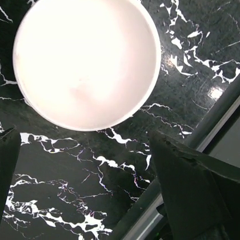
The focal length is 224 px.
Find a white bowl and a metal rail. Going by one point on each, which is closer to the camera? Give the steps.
White bowl: pixel (86, 54), depth: about 21.9 cm
Metal rail: pixel (224, 114), depth: about 27.7 cm
Depths: 21.9 < 27.7
Answer: white bowl
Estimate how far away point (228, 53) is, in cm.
24.8
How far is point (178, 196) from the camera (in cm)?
10.3
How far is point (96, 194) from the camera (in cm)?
28.5
